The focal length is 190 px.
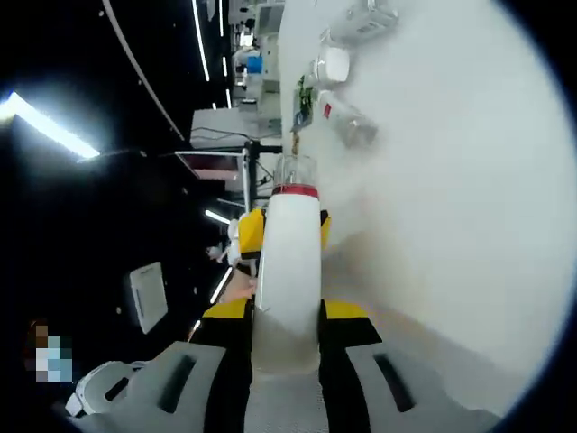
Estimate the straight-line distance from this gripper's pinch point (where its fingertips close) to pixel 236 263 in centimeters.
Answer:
10.6

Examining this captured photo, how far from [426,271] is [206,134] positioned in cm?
483.4

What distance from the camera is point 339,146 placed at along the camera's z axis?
20.9 cm

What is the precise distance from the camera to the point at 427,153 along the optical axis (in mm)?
86

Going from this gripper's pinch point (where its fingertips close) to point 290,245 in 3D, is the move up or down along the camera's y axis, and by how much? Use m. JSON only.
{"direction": "up", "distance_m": 0.040}

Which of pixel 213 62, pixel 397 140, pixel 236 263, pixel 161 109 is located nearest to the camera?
pixel 397 140

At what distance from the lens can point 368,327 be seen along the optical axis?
0.074 meters

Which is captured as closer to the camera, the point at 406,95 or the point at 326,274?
the point at 406,95

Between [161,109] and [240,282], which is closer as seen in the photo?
[240,282]

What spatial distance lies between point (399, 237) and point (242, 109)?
15.936ft

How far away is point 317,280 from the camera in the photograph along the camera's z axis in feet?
0.331

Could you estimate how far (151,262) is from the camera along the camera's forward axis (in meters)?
2.607

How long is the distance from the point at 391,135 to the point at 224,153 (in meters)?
0.572

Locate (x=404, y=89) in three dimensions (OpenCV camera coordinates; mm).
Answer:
(82, -89, 92)

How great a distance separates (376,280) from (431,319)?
0.222ft

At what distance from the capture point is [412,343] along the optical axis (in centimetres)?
8.8

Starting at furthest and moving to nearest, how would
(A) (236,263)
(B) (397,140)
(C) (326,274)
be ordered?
(C) (326,274) > (A) (236,263) > (B) (397,140)

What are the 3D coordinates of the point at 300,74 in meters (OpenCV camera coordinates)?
(0.034, -0.328, 0.349)

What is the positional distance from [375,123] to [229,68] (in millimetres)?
5696

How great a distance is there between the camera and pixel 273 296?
9.6cm

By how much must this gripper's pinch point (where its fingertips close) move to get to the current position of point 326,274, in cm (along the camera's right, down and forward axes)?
(4.7, 2.7, 13.4)

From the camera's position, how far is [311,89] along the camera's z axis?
287 mm

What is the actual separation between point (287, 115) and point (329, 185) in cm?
40.5

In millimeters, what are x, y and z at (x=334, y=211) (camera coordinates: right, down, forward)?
(61, -7, 234)

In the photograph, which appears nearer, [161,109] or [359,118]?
[359,118]

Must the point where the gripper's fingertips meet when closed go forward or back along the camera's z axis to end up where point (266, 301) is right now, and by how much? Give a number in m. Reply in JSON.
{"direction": "back", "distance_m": 0.033}

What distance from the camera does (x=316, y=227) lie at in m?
0.113
